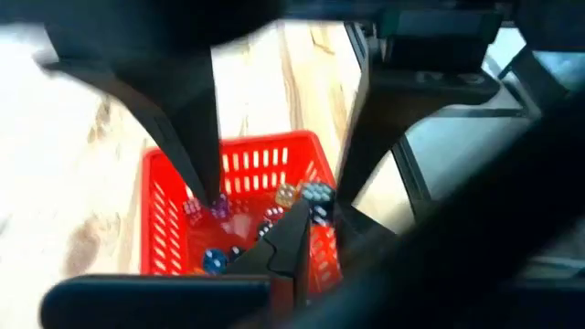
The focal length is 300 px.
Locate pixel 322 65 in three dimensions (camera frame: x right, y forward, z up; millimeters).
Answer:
(31, 335, 115)

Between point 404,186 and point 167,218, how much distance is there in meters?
0.189

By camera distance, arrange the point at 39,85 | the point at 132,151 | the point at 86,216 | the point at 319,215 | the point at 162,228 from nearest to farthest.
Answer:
the point at 319,215 → the point at 162,228 → the point at 86,216 → the point at 132,151 → the point at 39,85

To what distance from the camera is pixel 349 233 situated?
0.277ft

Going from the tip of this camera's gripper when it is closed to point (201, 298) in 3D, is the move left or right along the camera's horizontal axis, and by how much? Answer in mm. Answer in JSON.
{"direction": "left", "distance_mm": 21}

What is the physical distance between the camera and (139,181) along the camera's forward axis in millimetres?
226

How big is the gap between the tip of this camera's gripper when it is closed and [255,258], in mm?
48

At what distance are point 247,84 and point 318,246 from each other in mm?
183

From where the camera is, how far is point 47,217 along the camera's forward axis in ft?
0.665

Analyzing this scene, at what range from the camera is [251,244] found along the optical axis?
0.206 m

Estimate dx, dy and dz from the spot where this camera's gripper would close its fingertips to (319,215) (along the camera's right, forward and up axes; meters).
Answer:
(0.000, 0.008, 0.000)

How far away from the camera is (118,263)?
0.630 ft

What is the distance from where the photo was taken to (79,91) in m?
0.267

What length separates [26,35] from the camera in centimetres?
29.7

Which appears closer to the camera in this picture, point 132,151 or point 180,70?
point 180,70

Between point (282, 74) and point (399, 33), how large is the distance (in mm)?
251

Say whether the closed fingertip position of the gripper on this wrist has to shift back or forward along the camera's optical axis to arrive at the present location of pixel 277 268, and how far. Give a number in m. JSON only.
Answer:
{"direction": "back", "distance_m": 0.048}

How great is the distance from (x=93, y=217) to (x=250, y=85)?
0.589 feet

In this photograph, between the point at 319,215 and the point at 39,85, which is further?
the point at 39,85

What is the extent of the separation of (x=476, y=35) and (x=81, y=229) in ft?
0.794

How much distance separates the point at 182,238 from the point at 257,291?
0.169m

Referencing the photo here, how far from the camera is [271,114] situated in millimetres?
282

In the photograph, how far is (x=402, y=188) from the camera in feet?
0.836

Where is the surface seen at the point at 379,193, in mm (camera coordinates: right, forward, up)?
(72, 249, -22)

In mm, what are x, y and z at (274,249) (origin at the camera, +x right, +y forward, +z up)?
(-5, 70, -19)

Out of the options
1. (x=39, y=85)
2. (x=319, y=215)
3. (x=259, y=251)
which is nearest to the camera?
(x=259, y=251)

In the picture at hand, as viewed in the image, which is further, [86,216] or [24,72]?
[24,72]
